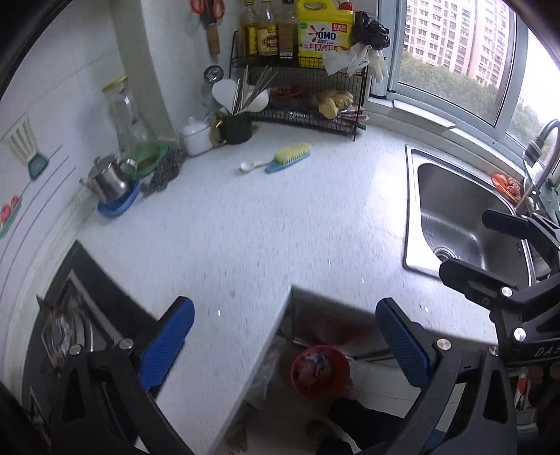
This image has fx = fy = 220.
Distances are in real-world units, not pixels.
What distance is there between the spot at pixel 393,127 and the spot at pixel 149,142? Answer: 25 in
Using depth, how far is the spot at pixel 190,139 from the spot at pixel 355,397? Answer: 45 in
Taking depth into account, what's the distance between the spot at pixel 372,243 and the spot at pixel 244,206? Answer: 8 in
